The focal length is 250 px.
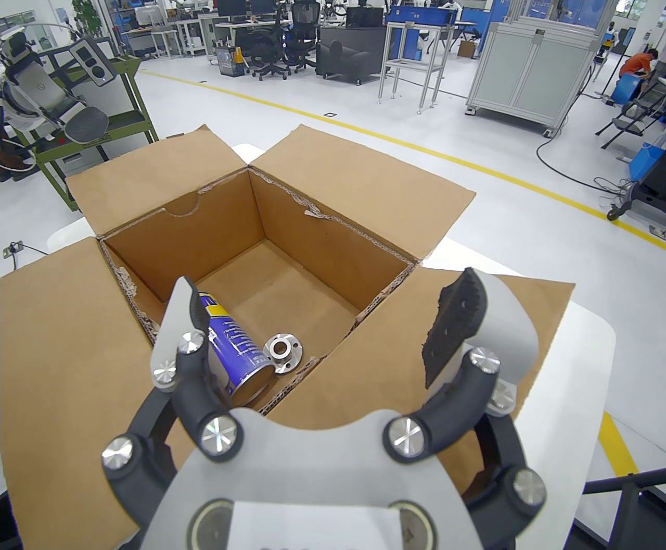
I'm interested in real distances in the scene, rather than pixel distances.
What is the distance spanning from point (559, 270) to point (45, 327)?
5.968ft

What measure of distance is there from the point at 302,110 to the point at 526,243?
2698 millimetres

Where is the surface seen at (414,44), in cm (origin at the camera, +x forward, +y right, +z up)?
(328.6, 130.4, 311.2)

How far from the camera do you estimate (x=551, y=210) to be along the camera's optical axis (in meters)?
1.57

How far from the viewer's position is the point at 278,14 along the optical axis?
3.75 meters

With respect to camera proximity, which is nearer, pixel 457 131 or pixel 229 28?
pixel 457 131

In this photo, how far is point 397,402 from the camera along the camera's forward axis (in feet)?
0.56

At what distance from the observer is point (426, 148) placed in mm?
2213

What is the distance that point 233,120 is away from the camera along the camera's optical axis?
2.71m

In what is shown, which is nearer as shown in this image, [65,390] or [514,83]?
[65,390]

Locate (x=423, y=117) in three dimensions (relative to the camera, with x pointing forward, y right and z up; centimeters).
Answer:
(271.9, 113.4, 166.4)

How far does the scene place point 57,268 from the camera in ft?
0.84

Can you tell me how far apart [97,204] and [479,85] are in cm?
352.2

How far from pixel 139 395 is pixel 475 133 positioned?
10.392 feet

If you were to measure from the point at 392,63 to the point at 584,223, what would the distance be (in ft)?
9.13

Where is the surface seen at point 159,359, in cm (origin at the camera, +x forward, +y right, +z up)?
(8.3, -5.5, -3.2)

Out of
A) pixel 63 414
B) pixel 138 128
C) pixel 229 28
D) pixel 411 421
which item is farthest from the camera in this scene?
pixel 229 28

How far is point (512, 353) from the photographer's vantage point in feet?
0.23

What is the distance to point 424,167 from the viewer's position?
1.97 metres

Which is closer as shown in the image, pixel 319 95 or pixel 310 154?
pixel 310 154

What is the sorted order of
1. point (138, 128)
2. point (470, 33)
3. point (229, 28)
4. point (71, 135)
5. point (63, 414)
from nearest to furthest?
point (63, 414), point (71, 135), point (138, 128), point (229, 28), point (470, 33)

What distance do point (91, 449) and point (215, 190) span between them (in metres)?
0.32

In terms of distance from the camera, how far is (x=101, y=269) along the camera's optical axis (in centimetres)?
25.8
